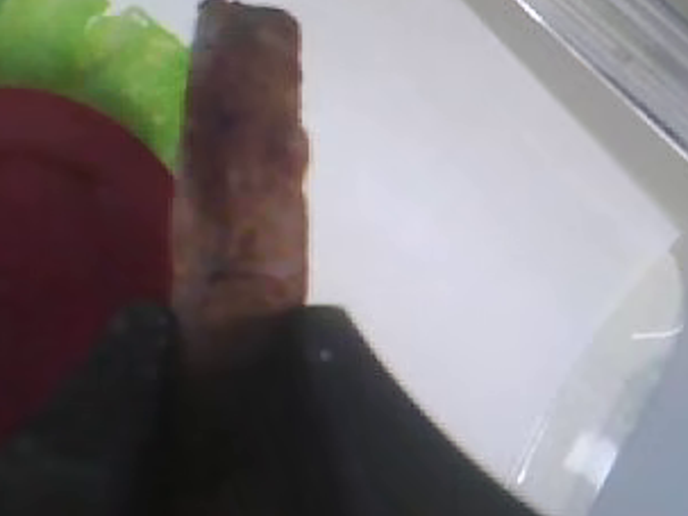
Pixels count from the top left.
| line length point (x=282, y=267) to the brown patty at (x=241, y=269) | 0.4 cm |
| distance camera to the brown patty at (x=241, y=269) | 11.5 cm |
| range to point (x=598, y=23) | 25.4 cm |
